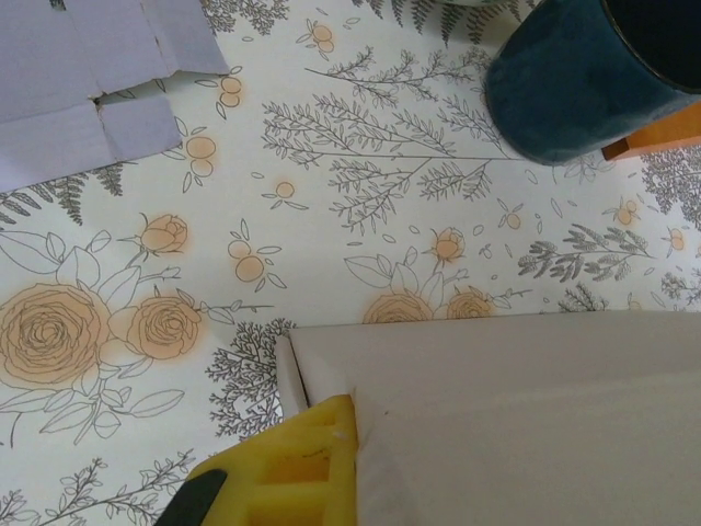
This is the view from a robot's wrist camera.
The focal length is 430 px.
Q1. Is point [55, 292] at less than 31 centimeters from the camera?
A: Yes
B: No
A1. A

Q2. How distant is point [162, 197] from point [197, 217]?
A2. 1.7 centimeters

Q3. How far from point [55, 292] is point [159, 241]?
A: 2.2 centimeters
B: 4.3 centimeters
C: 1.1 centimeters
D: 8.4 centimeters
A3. B

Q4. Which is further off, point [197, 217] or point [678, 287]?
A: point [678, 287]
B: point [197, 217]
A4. A

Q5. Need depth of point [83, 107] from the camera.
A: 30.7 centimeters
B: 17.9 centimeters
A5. B

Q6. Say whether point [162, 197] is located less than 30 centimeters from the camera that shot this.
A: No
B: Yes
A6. B

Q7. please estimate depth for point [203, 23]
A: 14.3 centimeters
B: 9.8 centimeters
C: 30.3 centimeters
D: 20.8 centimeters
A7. D

